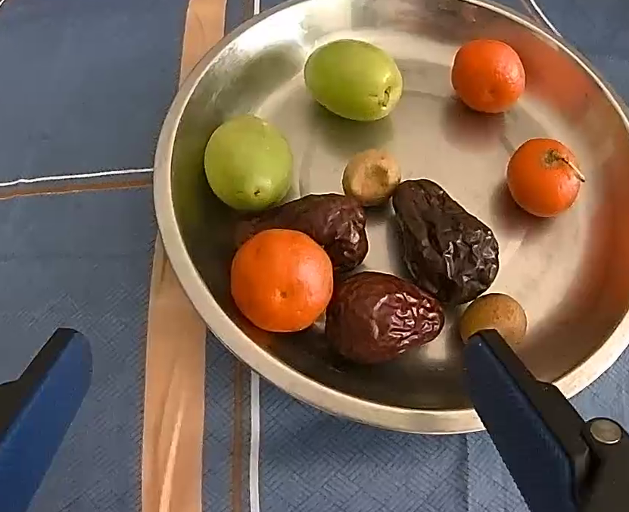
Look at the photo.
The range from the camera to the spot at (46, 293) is 195 millimetres.
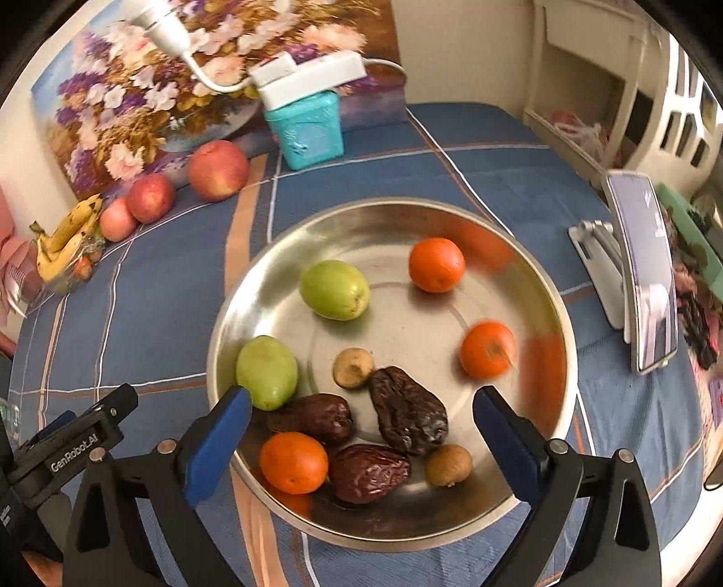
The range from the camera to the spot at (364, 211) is 211 millimetres.
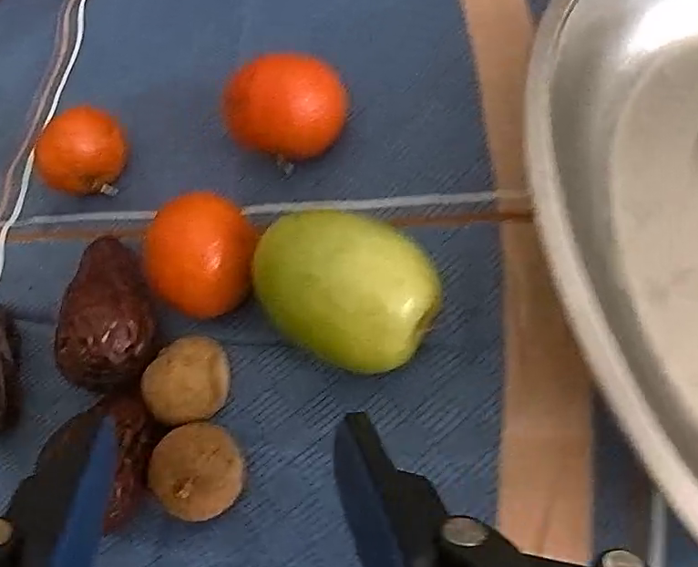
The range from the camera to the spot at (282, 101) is 164 millimetres.
